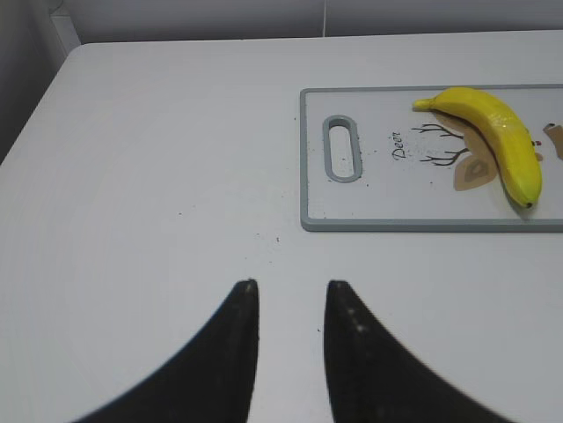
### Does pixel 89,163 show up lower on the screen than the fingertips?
Nope.

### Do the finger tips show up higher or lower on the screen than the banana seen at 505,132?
Lower.

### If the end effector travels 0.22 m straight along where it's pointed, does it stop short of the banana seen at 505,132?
Yep.

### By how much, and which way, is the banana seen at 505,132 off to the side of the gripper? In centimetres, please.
Right by 22.7 cm.

